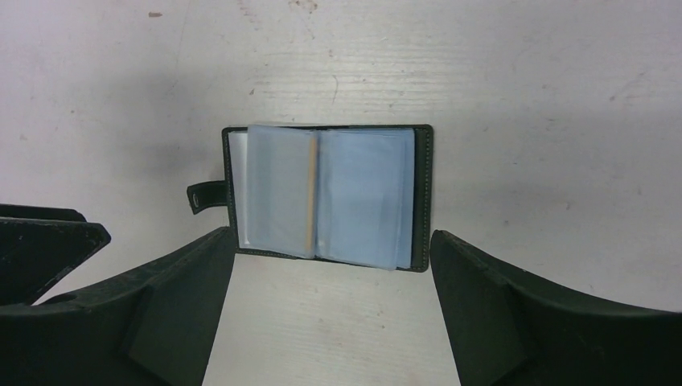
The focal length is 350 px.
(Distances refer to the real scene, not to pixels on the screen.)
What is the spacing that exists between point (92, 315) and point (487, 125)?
0.23m

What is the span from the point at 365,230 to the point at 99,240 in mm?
163

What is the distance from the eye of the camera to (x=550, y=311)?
67 millimetres

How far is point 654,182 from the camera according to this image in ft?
0.68

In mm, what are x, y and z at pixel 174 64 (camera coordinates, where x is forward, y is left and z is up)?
(275, 129, 101)

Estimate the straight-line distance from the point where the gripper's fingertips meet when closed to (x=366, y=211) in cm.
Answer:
10.2

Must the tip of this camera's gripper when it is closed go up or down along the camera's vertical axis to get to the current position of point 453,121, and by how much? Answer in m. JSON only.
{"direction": "up", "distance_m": 0.065}

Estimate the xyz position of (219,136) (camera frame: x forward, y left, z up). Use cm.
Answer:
(27.8, 9.5, 4.5)

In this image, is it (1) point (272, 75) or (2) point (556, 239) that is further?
(1) point (272, 75)

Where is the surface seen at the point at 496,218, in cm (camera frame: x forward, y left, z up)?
(23.5, -10.7, -1.8)

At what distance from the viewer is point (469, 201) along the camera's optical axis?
0.781 feet

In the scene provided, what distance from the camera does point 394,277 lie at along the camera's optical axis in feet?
0.87

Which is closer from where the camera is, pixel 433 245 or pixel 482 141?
pixel 433 245

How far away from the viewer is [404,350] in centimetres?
27.5

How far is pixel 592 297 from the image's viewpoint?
0.260 feet

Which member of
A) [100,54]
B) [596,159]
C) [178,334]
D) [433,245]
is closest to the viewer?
[178,334]

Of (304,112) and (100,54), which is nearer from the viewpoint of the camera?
(304,112)

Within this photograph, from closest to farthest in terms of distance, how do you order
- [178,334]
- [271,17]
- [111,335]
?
1. [111,335]
2. [178,334]
3. [271,17]

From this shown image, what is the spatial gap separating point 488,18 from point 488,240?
143 millimetres

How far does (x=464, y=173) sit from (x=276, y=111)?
142mm

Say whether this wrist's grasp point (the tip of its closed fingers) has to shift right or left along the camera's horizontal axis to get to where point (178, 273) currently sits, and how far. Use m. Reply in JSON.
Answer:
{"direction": "left", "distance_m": 0.041}

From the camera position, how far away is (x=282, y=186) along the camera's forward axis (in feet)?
0.86

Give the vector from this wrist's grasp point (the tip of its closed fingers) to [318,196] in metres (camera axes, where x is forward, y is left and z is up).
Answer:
(0.107, 0.012, 0.015)

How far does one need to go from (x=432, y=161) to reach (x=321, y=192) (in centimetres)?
8.1

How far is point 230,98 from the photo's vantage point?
26.8 cm

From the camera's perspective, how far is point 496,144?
8.89 inches

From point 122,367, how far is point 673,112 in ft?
0.92
